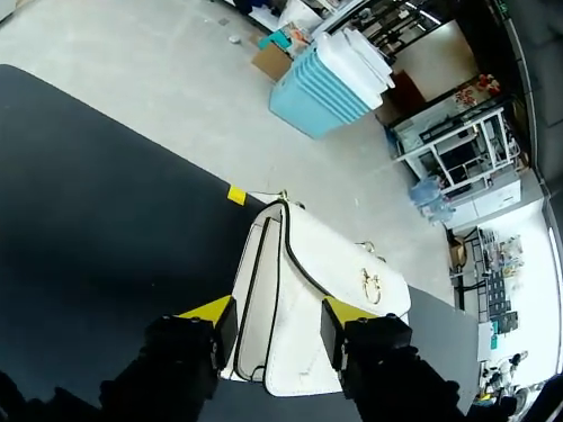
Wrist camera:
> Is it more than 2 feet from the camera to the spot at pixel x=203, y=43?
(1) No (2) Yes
(2)
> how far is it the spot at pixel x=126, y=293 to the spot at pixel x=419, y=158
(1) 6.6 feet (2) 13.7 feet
(2)
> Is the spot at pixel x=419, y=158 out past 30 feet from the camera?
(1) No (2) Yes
(1)
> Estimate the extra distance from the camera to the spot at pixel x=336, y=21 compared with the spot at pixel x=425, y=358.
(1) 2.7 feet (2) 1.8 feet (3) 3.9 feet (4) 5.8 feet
(3)
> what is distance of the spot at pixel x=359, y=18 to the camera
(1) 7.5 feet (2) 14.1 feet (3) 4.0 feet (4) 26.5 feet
(1)
